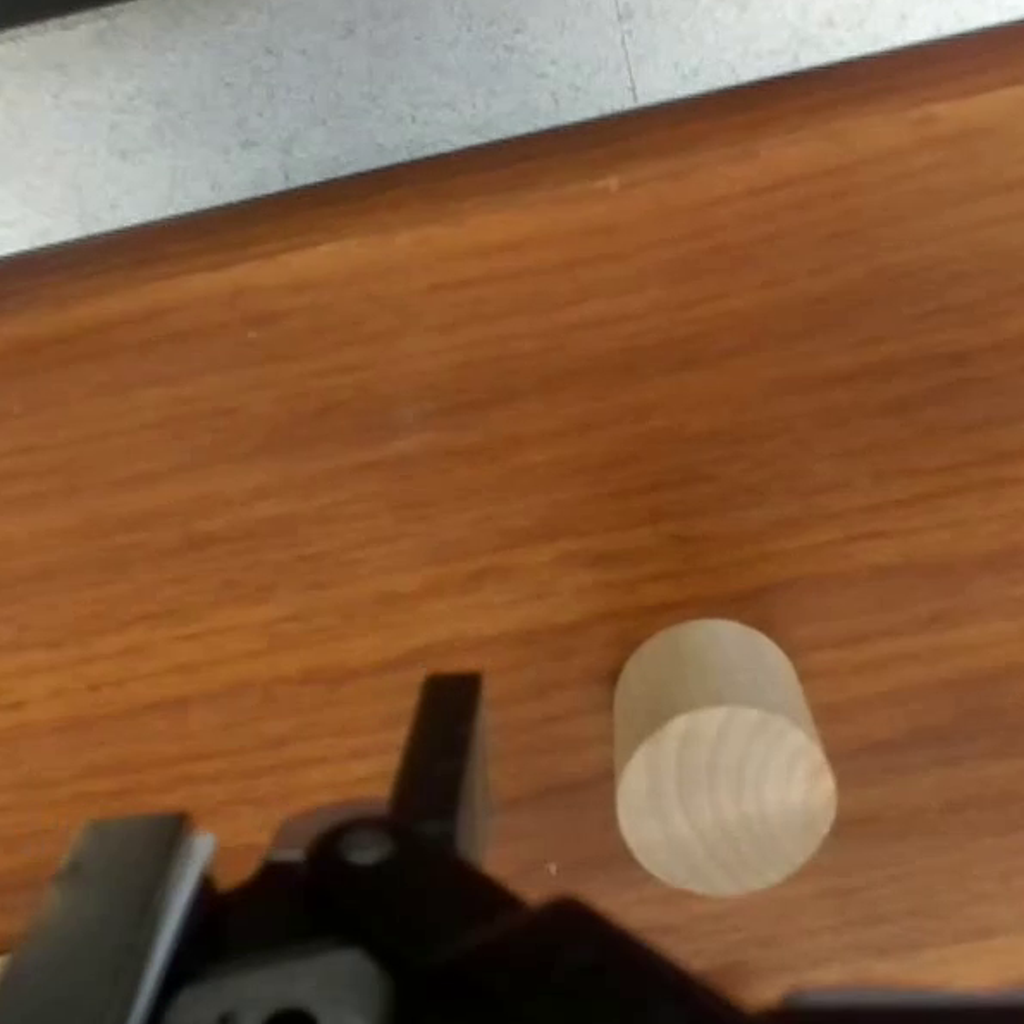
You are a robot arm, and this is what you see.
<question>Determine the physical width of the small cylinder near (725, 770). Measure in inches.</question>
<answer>1.1</answer>
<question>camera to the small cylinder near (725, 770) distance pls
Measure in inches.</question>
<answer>6.2</answer>
